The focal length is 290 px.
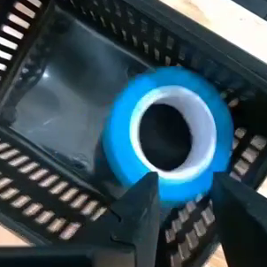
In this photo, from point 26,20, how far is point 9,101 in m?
0.049

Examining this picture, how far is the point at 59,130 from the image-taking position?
0.178m

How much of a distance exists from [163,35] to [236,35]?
54 millimetres

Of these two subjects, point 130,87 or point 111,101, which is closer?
point 130,87

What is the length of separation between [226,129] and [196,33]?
0.053 metres

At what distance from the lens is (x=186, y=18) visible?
113mm

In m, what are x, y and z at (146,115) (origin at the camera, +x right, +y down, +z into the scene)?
(0.008, -0.010, 0.163)

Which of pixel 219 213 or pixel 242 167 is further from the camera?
pixel 242 167

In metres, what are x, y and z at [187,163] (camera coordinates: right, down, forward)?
(0.030, 0.017, 0.155)

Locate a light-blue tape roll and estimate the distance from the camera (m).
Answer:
(170,135), 0.163 m

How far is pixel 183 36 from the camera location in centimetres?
11.5

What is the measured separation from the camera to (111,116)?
15.0 cm

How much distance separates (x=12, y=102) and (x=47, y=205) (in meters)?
0.071

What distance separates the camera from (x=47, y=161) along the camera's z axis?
6.93 inches

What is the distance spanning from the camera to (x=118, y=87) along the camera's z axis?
0.170 m

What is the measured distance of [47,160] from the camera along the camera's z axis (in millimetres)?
176

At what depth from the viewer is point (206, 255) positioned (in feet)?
0.391

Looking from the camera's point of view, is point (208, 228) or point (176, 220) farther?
point (176, 220)
